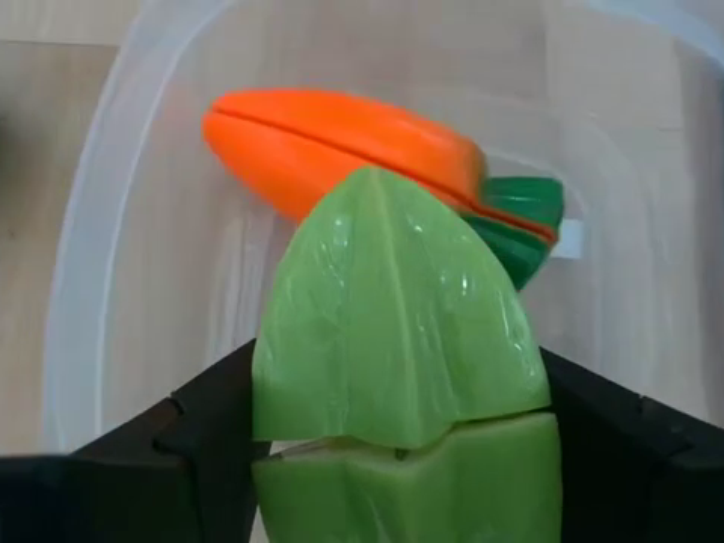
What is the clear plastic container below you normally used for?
Storage
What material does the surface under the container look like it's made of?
Wood
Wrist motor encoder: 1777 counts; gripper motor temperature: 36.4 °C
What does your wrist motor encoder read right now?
My wrist motor encoder reads 1777 counts.
Tell me how far into the scene the orange carrot at (346, 144) sits, measured from the camera. (Unit: inches)
4.5 in, roughly.
How far back from the lens is pixel (82, 444) in inches?
5.0 in, roughly.
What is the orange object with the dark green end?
A toy carrot
